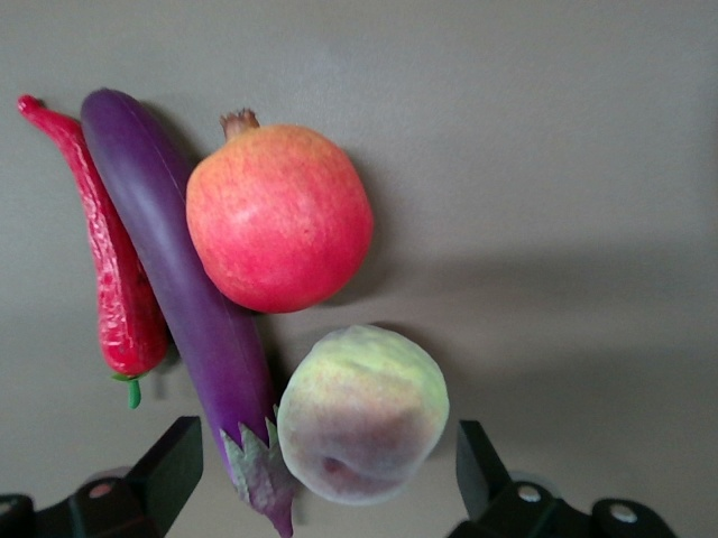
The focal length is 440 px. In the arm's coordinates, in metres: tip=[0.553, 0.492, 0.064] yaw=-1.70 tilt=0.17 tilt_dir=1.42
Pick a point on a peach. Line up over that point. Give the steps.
Peach: pixel (361, 413)
Spot straight below the gripper: (334, 425)
Offset right in the image ≈ 0.010 m
Offset up in the image ≈ 0.005 m
Image right, in the arm's axes = (cos(yaw), sin(yaw)) = (cos(-1.70), sin(-1.70)) = (-0.129, -0.992)
Image up, in the arm's axes = (-sin(yaw), cos(yaw)) = (0.992, -0.129)
Move = offset right · image right + offset up · image up = 0.010 · (-0.129, -0.992) + 0.005 · (0.992, -0.129) = (0.004, -0.011) m
New position = tip + move = (0.553, 0.492) + (0.004, -0.011) = (0.557, 0.481) m
Distance to move = √(0.004² + (-0.011)²) = 0.012 m
Lined up before the move (within 0.02 m)? 0.012 < 0.02, so yes
